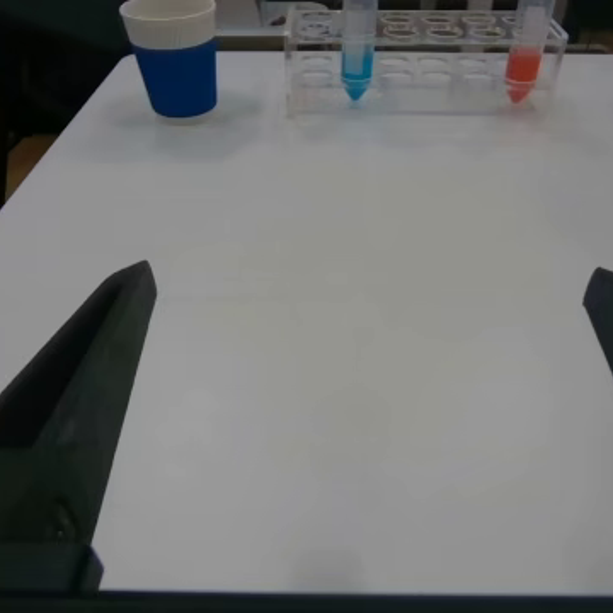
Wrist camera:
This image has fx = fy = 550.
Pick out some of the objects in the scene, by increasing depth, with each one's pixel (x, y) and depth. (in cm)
blue and white cup: [174, 43]; 44.0 cm
tube with blue liquid: [358, 58]; 47.0 cm
tube with red liquid: [525, 58]; 47.2 cm
clear test tube rack: [429, 62]; 51.9 cm

